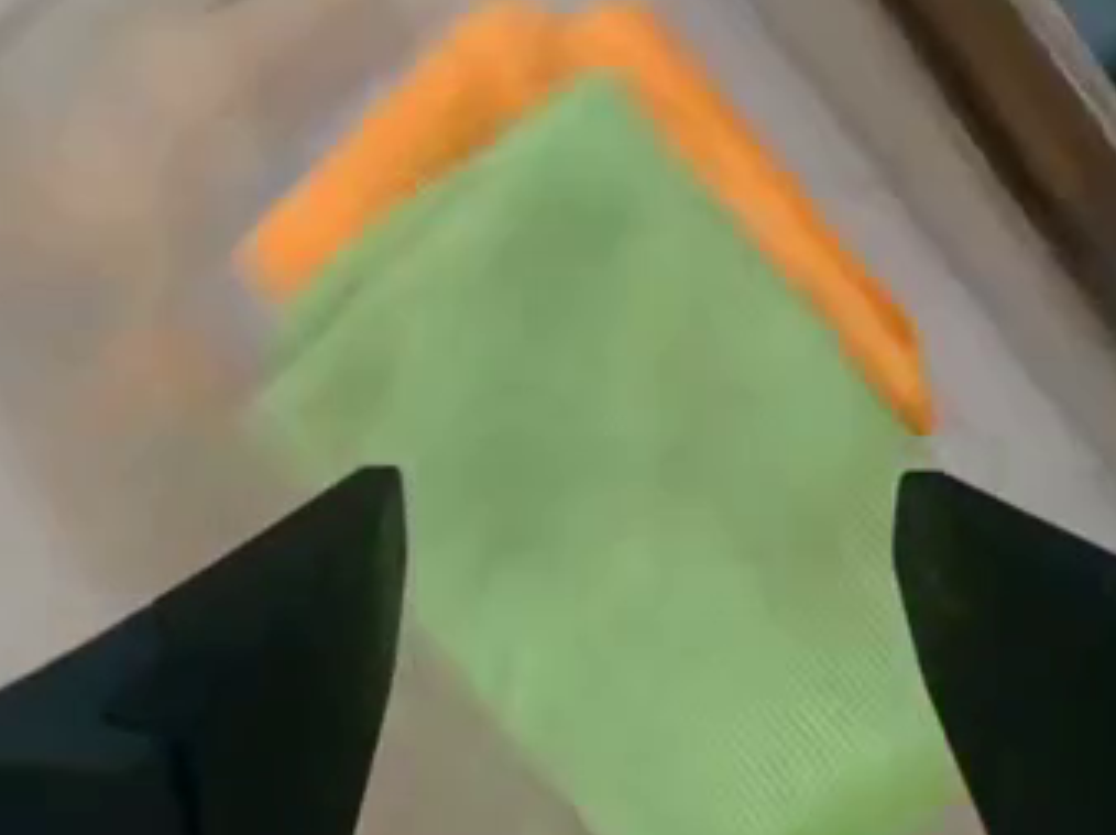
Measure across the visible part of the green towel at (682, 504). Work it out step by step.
Real size ≈ 9.5 cm
Opposite edges: (467, 672), (850, 374)
Apparent size = √((850 - 467)² + (672 - 374)²) = 485 px
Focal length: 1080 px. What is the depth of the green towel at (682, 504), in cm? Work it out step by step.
Distance = focal length · real size / apparent size = 1080 · 9.5 / 485 = 21.2 cm
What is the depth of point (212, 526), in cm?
26.0
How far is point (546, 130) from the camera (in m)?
0.21
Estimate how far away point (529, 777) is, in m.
0.26
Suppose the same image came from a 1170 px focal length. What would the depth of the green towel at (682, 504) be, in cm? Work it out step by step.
Distance = focal length · real size / apparent size = 1170 · 9.5 / 485 = 22.9 cm
